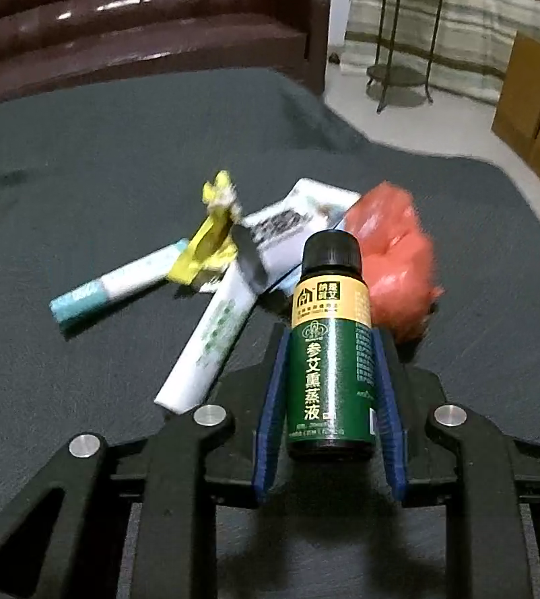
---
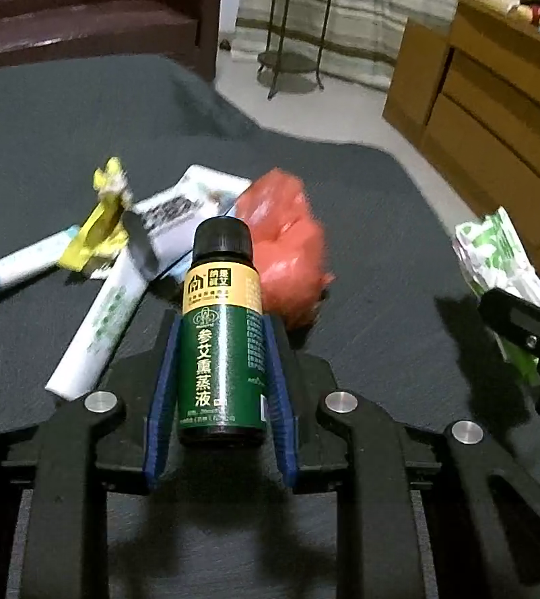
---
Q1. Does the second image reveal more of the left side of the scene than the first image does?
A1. no

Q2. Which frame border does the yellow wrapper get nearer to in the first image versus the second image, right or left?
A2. right

